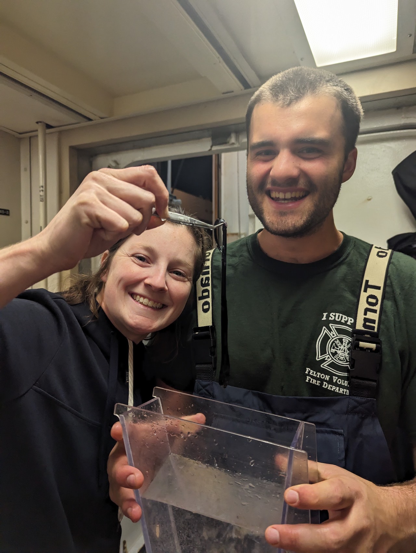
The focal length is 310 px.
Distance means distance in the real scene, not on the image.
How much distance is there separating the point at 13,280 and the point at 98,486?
1.63 feet

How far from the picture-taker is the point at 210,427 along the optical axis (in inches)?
17.3

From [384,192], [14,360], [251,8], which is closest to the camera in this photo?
[14,360]

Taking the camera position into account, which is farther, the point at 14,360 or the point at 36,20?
the point at 36,20

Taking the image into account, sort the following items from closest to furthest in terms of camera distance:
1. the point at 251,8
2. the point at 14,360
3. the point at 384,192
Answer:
the point at 14,360 < the point at 251,8 < the point at 384,192

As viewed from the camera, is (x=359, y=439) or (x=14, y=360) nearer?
(x=14, y=360)

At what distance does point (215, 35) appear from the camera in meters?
0.68

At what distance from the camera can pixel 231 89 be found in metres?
0.78

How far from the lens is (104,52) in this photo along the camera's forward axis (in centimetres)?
73

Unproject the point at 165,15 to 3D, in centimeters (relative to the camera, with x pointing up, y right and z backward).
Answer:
(53, -9, -63)

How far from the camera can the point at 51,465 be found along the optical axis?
61cm

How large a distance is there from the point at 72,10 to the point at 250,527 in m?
0.98

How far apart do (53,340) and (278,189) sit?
56 centimetres

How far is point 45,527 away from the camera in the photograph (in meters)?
0.61

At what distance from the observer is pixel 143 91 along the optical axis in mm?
837

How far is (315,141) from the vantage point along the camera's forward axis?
25.8 inches

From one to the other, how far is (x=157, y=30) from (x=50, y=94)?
12.5 inches

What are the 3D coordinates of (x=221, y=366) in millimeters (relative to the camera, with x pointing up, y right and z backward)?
(-220, 33, -758)

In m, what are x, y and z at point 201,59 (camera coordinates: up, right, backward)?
(0.50, -0.02, -0.71)

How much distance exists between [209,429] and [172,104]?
2.57 ft

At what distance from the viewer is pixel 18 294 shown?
0.47m

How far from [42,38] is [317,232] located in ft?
2.47

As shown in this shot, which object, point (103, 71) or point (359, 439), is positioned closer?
point (359, 439)
